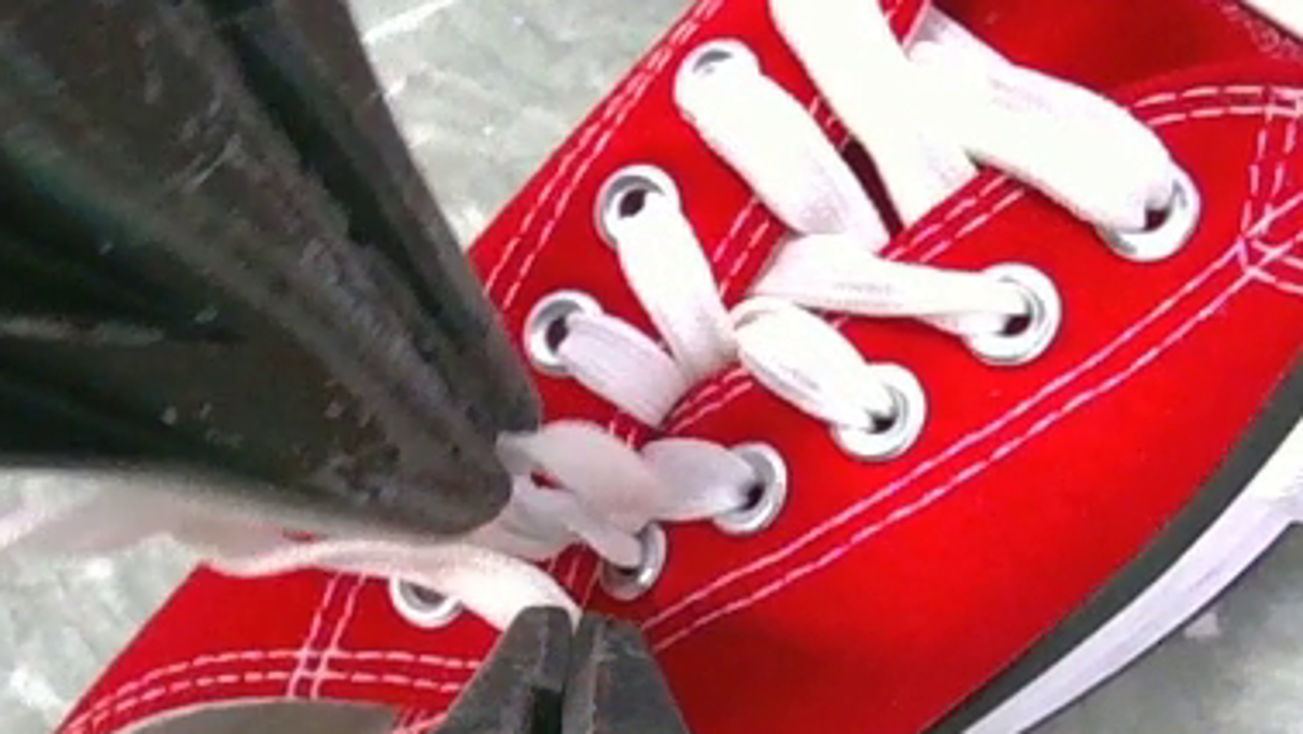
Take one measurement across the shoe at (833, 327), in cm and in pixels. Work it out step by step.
True span: about 8.4 cm
Endpoints: (594, 110), (1167, 632)
Apparent span = sqrt((1167 - 594)^2 + (632 - 110)^2) = 775 px
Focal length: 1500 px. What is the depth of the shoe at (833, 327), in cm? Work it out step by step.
Depth = focal length * true span / apparent span = 1500 * 8.4 / 775 = 16.3 cm
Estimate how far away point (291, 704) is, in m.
0.167
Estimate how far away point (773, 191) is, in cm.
15.8
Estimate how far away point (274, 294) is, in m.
0.100
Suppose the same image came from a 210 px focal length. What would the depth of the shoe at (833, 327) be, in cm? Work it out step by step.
Depth = focal length * true span / apparent span = 210 * 8.4 / 775 = 2.3 cm
